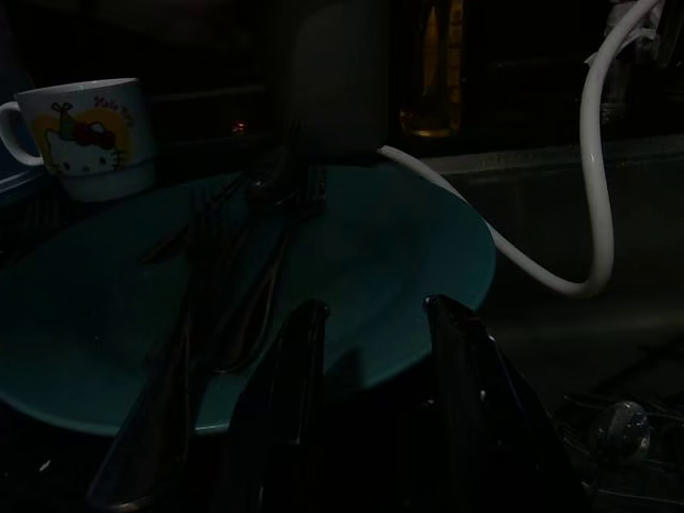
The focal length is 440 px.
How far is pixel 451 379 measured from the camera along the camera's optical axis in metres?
0.09

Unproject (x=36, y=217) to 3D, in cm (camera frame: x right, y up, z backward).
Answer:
(-21.0, 2.3, -29.4)

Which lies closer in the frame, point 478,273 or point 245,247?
point 478,273

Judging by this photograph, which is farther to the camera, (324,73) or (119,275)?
(324,73)

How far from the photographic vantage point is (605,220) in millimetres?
256

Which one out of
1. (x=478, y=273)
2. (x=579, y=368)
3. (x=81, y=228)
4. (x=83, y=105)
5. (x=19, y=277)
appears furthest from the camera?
(x=579, y=368)

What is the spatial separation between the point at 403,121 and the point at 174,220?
10.56 inches

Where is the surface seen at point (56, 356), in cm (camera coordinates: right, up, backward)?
(-10.0, -3.6, -15.0)

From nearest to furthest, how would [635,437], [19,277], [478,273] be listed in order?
1. [478,273]
2. [19,277]
3. [635,437]

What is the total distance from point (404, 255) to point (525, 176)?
26.3cm

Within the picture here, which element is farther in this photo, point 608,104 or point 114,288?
point 608,104

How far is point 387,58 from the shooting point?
377 mm

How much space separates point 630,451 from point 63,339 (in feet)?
1.34

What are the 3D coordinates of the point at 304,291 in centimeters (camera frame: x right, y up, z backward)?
(-1.9, -1.7, -19.3)

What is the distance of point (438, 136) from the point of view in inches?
16.87

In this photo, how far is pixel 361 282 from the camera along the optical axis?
19.3cm

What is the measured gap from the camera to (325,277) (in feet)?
0.66

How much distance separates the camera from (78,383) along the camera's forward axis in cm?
13.4

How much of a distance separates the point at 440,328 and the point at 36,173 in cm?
37.9

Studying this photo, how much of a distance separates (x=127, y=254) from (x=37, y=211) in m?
0.12

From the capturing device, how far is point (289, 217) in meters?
0.25

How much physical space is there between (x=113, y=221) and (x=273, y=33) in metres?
0.19

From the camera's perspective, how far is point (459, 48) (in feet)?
1.29
